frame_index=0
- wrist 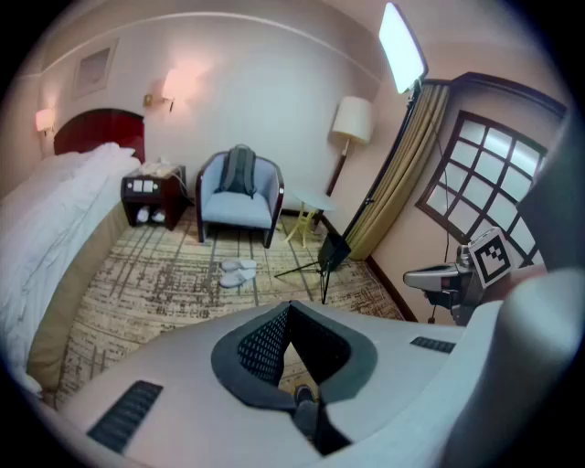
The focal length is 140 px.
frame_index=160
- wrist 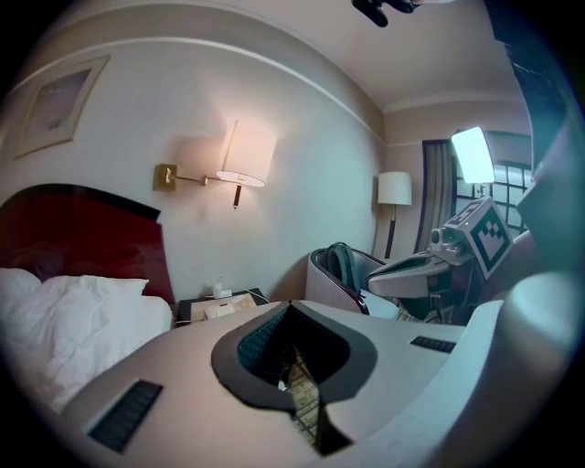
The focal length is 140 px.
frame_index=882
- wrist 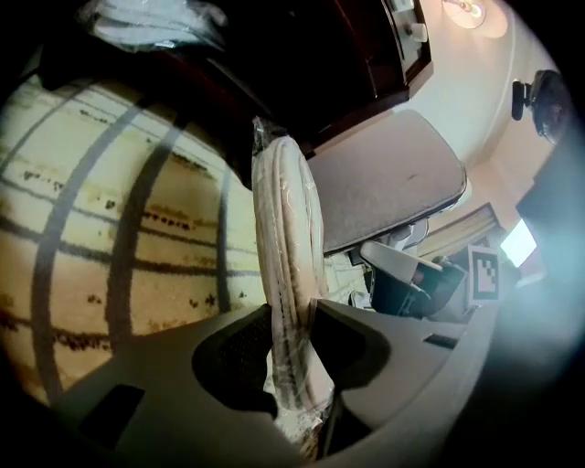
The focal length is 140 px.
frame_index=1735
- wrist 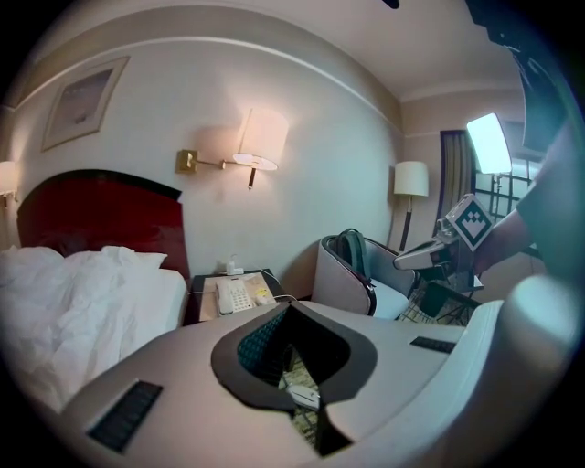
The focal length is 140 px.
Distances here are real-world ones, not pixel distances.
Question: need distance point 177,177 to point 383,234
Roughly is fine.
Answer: 2.2 m.

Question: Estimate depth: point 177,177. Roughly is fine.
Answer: 0.6 m.

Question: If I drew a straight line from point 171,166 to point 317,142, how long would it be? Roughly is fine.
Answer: 1.0 m.

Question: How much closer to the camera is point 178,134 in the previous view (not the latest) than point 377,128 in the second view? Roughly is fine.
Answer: 1.4 m.

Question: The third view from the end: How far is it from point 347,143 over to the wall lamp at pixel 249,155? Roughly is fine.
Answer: 1.1 m.

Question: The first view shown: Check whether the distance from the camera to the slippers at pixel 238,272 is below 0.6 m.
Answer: Nope.

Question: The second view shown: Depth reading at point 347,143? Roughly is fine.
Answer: 1.2 m.

